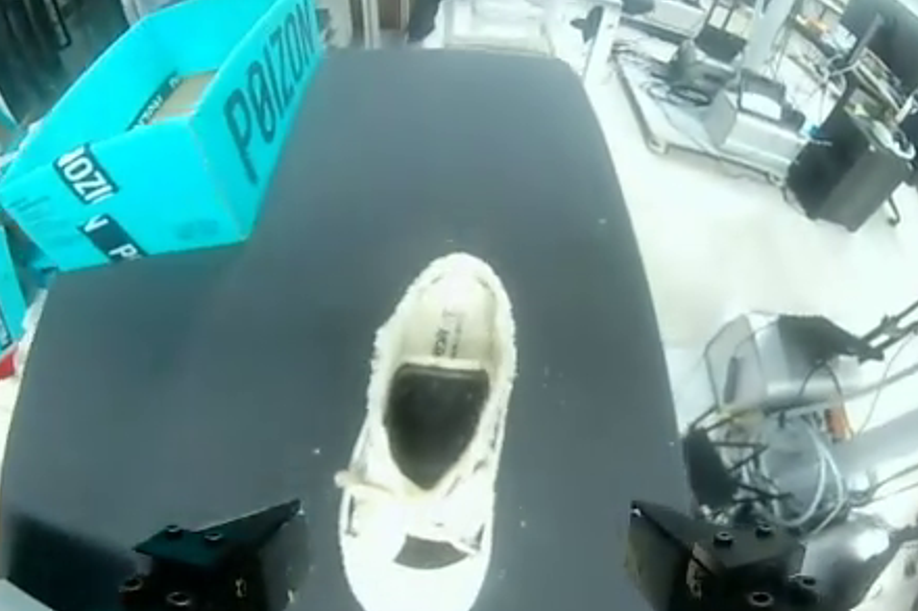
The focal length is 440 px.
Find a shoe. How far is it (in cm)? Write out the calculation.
Position in the image: (426, 434)
Endpoints: (359, 434), (499, 452)
Apparent size = √((499 − 359)² + (452 − 434)²) = 141 px
Physical size ≈ 7.6 cm
Depth = focal length × physical size / apparent size = 440 × 7.6 / 141 = 23.7 cm
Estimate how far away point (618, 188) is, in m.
0.44
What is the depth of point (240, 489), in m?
0.29
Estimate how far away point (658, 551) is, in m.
0.08
